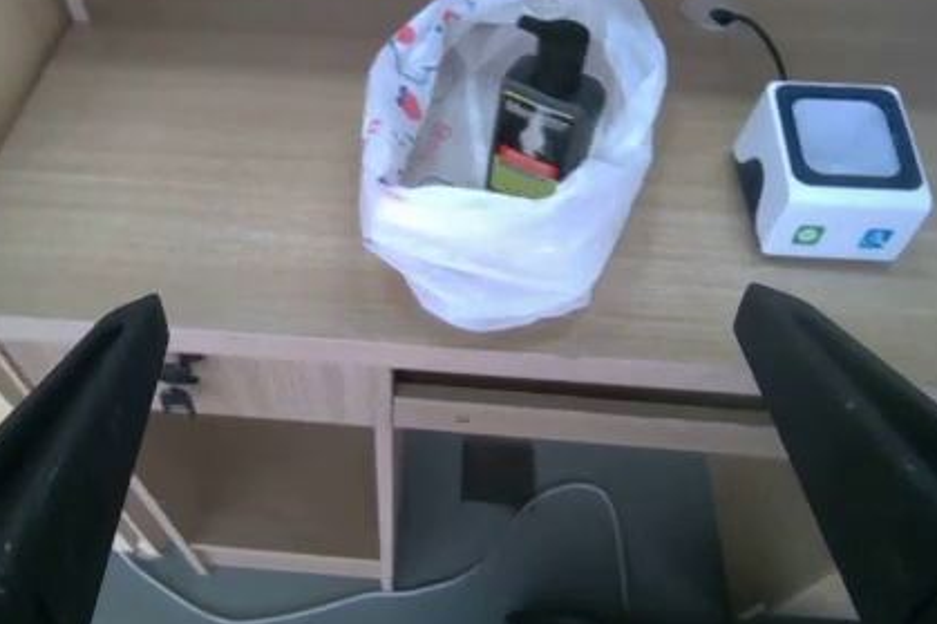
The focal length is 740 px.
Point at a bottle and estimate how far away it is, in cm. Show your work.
Position in the image: (551, 97)
Edges: (499, 100), (598, 117)
Size in pixels = sqrt((598 - 499)**2 + (117 - 100)**2) = 100 px
Real size ~ 6.4 cm
Distance = focal length * real size / size in pixels = 740 * 6.4 / 100 = 47.4 cm
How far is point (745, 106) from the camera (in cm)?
60.6
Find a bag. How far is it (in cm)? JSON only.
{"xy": [497, 256], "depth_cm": 43.2}
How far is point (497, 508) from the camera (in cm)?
115.3
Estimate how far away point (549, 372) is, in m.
0.480
